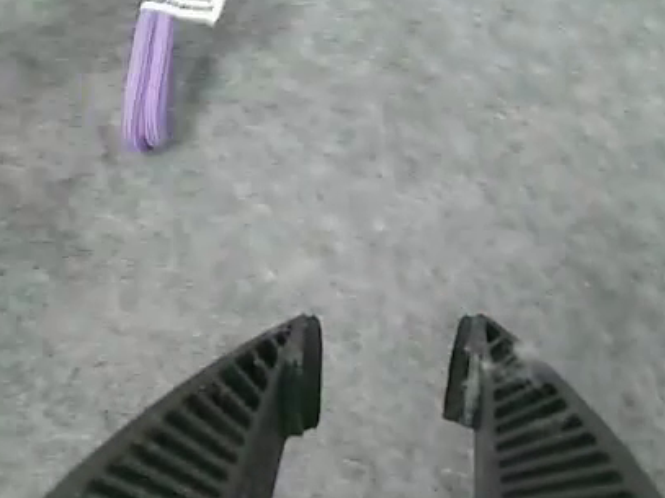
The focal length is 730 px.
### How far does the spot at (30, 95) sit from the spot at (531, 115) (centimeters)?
Roughly 19.4 centimeters.

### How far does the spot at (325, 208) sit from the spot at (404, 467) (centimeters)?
Roughly 9.5 centimeters.

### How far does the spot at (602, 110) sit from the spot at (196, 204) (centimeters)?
Roughly 17.3 centimeters.

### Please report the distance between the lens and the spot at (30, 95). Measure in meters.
Roughly 0.272 meters.

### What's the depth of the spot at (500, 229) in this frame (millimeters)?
Roughly 282 millimeters.

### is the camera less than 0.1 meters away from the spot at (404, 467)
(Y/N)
N.

